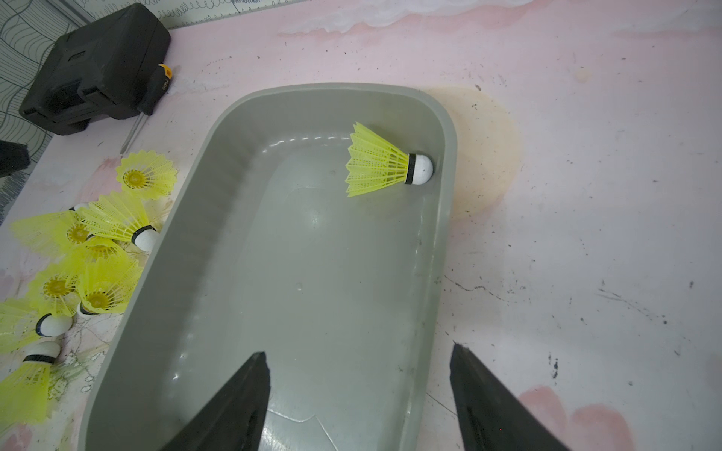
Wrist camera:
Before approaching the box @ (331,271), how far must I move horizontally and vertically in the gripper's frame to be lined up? You'd move 0.027 meters left and 0.062 meters down.
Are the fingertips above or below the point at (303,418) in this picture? In the picture, the fingertips are above the point at (303,418).
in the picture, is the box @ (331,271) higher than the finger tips Yes.
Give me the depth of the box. Somewhere near 0.245 meters.
